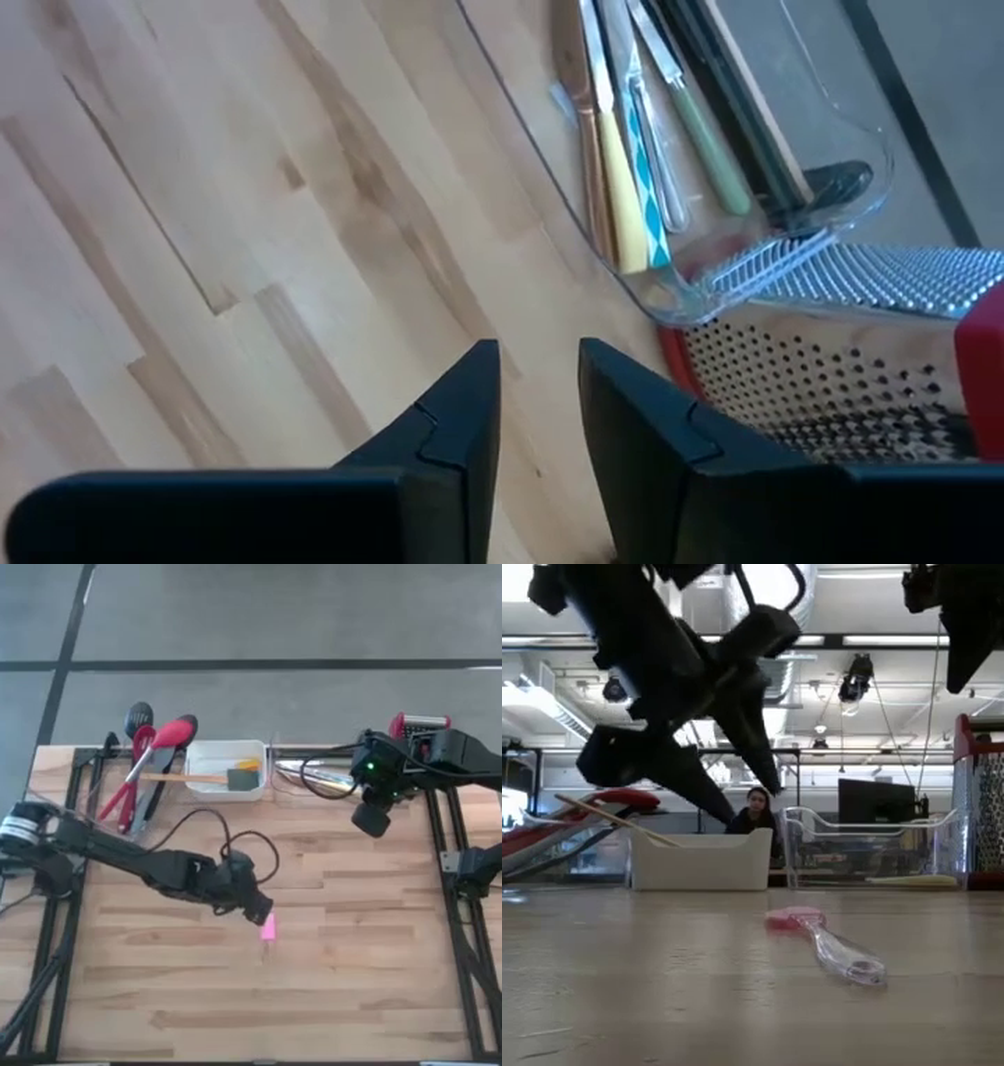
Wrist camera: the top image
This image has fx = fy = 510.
The camera is separated from the metal grater seen at (847,336) by twenty-one centimetres.
Measured against the claw, the metal grater seen at (847,336) lies right.
